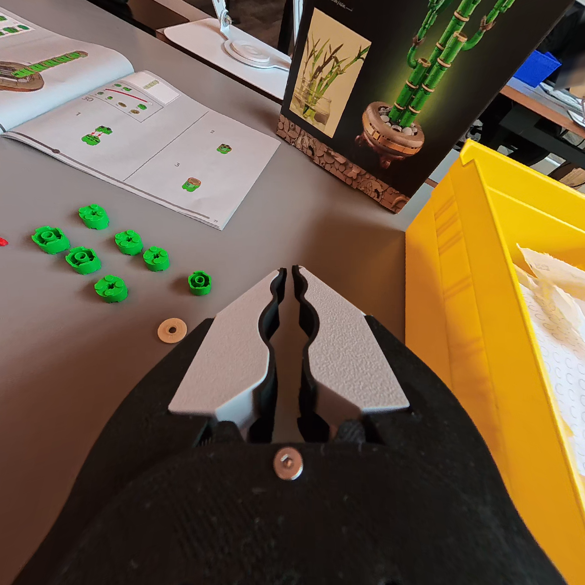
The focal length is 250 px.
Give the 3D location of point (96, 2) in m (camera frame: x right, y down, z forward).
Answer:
(-0.294, -0.436, 0.368)

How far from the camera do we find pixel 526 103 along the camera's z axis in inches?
43.01

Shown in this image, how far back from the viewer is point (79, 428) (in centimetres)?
13.0

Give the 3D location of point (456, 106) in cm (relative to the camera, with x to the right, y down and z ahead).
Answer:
(14.5, -16.5, 21.8)

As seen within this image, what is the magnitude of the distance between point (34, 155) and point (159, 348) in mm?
202

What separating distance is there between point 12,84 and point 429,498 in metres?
0.396

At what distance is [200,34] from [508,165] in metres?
0.489

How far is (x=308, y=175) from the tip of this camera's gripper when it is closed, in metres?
0.196

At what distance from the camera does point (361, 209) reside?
29.7cm

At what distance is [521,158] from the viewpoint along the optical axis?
1.638 metres

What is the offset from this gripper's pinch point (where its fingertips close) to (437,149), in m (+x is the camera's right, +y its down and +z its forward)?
(0.146, -0.129, 0.092)

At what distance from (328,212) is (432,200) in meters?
0.105

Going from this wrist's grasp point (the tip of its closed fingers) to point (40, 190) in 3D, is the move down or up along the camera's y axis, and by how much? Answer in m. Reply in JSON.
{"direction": "up", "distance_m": 0.066}

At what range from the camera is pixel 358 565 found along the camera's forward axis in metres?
0.038

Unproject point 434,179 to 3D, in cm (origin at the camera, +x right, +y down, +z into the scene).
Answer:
(22.4, -17.9, 38.9)

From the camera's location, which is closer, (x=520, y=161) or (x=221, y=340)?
(x=221, y=340)

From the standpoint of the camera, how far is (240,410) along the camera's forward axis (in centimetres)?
6.7

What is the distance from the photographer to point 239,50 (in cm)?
38.9

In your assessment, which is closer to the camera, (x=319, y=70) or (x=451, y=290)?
(x=451, y=290)

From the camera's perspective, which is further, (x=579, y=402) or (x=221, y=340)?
(x=579, y=402)

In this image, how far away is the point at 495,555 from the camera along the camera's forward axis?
3.9 cm

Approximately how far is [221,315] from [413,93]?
27.0 centimetres

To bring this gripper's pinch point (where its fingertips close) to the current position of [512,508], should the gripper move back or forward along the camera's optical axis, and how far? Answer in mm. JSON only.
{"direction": "back", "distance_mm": 106}

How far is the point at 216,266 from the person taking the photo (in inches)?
7.94

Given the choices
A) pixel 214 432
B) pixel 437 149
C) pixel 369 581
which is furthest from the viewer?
pixel 437 149

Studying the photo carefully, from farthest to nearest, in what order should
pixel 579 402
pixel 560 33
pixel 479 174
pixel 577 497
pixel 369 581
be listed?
1. pixel 560 33
2. pixel 479 174
3. pixel 579 402
4. pixel 577 497
5. pixel 369 581
